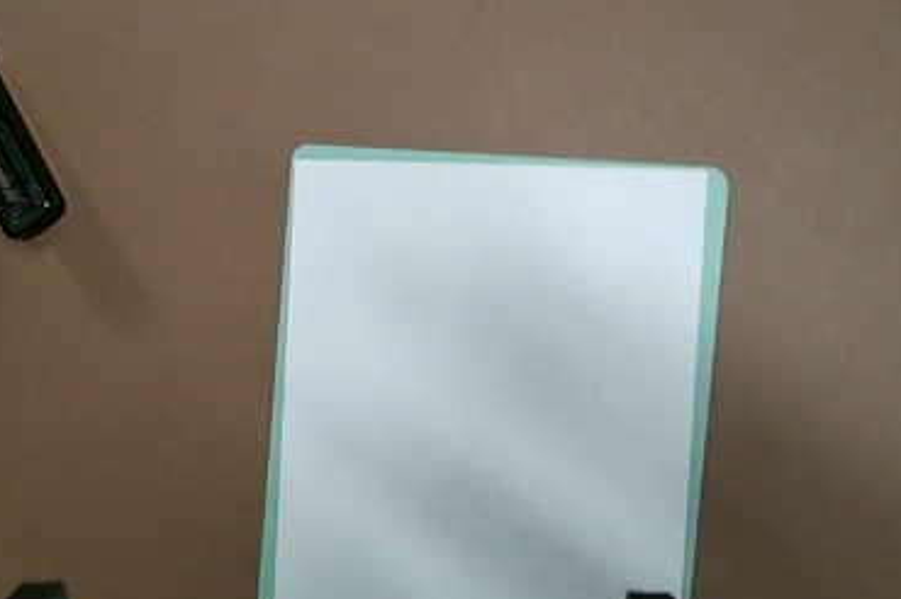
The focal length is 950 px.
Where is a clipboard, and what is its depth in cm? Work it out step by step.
Pixel: (495, 339)
Endpoints: (271, 450), (701, 485)
Apparent size = sqrt((701 - 271)^2 + (485 - 450)^2) = 431 px
True size ≈ 22.1 cm
Depth = focal length * true size / apparent size = 950 * 22.1 / 431 = 48.7 cm
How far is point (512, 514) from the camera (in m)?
0.47
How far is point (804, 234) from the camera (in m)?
0.44
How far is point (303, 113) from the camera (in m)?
0.50
